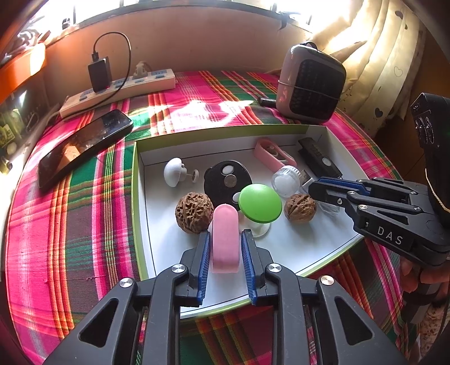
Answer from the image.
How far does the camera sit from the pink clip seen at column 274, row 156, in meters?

0.177 m

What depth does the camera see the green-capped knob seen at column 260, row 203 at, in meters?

0.121 m

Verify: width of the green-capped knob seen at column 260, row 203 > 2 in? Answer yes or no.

no

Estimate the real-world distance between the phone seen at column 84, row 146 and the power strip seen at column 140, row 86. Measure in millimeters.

168 mm

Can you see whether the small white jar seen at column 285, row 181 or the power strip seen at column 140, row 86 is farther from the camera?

the power strip

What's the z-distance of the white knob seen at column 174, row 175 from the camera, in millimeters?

141 mm

